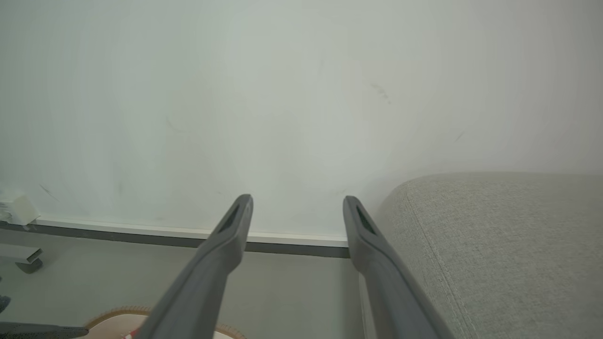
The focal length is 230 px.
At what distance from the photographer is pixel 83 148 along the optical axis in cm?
54.3

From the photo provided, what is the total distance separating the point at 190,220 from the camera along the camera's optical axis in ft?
2.054

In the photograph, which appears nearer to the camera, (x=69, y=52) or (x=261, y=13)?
(x=261, y=13)

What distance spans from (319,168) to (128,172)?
47.8cm

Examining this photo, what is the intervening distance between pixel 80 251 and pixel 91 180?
25.0 centimetres

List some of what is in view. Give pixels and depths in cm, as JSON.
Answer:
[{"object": "seat", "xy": [494, 244], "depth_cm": 20.7}]

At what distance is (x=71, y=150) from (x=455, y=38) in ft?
2.817

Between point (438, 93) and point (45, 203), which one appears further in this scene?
point (45, 203)

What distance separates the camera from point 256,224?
0.607 metres

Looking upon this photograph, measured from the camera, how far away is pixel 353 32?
36.3 cm

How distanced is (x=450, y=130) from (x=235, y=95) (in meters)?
0.412

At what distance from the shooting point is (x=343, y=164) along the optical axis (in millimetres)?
487

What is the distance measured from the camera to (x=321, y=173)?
0.505 meters

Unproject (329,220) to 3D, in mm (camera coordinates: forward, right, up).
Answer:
(572, 70, -81)

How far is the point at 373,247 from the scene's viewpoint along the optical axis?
0.078 metres

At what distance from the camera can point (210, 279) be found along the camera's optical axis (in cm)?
7.1

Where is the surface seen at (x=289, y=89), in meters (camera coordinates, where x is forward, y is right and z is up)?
(0.421, -0.022, 0.182)

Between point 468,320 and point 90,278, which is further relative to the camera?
point 90,278
